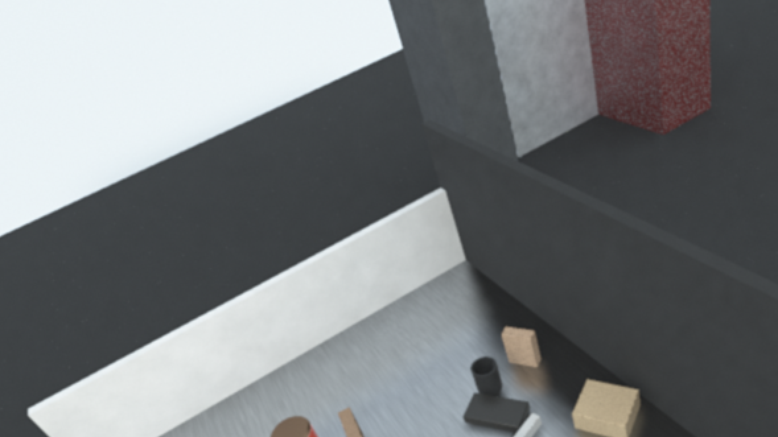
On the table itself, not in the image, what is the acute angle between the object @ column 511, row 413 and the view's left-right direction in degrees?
roughly 28°
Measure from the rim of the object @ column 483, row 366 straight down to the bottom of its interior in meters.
roughly 0.051 m
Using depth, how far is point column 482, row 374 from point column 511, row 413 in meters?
roughly 0.114 m
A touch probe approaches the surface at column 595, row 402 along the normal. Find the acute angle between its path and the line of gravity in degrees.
roughly 0°
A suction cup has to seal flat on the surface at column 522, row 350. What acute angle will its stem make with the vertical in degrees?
roughly 90°
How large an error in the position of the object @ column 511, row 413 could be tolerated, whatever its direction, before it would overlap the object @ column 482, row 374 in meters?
roughly 0.008 m
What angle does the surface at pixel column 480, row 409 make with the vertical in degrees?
roughly 90°
